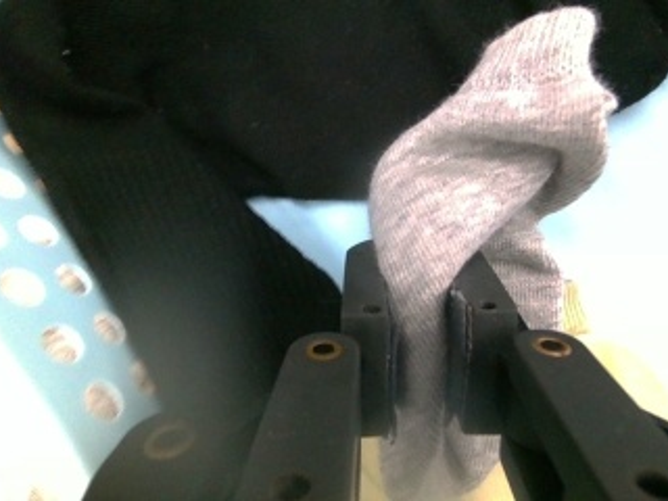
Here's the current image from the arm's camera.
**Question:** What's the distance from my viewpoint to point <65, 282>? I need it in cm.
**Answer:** 11.4 cm

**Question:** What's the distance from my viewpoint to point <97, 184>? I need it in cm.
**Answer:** 13.3 cm

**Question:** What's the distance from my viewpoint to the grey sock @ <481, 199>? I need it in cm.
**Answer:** 8.9 cm

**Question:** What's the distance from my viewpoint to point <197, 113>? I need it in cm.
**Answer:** 15.7 cm

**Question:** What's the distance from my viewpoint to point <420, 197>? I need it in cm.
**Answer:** 9.3 cm

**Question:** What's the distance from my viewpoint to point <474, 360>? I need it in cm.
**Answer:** 7.6 cm

